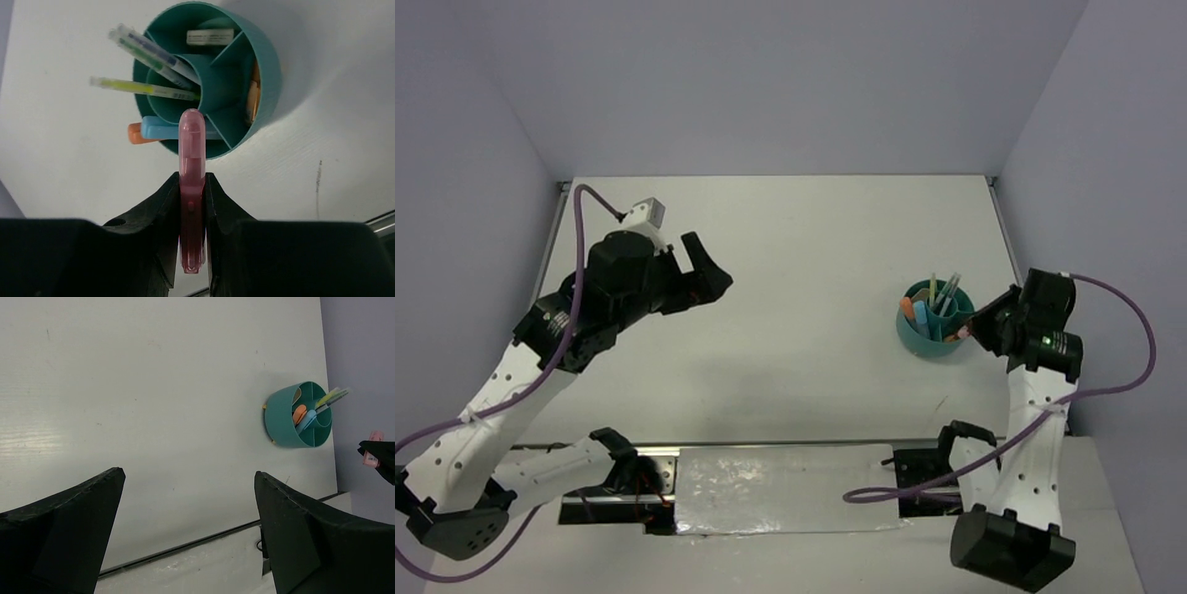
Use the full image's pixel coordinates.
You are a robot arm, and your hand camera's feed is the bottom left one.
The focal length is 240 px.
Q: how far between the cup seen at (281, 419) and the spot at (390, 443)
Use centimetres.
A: Around 19.5 cm.
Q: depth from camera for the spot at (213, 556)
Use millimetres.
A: Around 499 mm.
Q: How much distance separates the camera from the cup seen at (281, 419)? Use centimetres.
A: Around 52.2 cm.
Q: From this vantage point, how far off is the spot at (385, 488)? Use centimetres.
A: Around 67.7 cm.
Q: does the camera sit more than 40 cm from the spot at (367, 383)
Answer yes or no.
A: Yes.
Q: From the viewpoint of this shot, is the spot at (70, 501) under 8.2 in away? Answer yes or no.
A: Yes.
